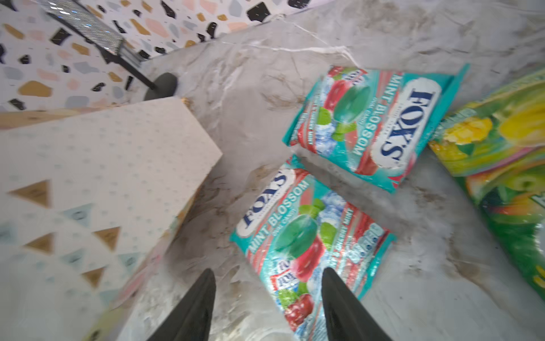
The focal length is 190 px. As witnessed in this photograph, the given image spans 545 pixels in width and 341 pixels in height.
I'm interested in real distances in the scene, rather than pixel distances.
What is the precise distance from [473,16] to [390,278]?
30.2cm

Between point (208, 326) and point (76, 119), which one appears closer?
point (208, 326)

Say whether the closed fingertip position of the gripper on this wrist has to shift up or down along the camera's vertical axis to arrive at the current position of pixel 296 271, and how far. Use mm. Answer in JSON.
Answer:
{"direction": "down", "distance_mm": 47}

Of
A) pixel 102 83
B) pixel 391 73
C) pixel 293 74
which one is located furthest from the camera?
pixel 102 83

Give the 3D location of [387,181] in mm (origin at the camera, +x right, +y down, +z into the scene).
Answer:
(117, 11, 186)

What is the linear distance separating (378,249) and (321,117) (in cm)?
14.3

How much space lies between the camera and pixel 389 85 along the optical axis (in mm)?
211

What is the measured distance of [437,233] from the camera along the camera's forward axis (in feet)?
0.577

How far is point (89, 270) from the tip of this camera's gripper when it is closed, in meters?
0.109

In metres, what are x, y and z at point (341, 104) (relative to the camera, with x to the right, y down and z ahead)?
(0.085, -0.071, 0.223)

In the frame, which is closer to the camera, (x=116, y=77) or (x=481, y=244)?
(x=481, y=244)

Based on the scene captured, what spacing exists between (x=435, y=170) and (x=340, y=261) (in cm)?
12.9

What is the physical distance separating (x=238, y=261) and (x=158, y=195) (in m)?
0.134

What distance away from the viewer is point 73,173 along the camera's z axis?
0.420 ft

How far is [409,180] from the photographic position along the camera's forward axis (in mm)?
199

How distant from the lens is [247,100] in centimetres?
35.7

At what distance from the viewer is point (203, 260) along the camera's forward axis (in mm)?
278

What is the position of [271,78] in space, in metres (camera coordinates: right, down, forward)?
(0.006, -0.156, 0.349)

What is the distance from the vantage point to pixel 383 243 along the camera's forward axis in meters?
0.174

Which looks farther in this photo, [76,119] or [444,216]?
[444,216]

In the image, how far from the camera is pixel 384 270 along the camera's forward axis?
184 mm

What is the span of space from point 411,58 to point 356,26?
108mm

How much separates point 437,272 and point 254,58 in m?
0.414

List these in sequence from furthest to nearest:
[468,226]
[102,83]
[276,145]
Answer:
[102,83], [276,145], [468,226]

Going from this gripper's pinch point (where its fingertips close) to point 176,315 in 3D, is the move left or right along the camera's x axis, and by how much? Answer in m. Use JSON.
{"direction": "left", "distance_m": 0.031}

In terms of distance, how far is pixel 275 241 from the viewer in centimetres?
20.7

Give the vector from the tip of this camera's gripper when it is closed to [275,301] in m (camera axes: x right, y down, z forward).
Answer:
(0.008, 0.077, 0.102)
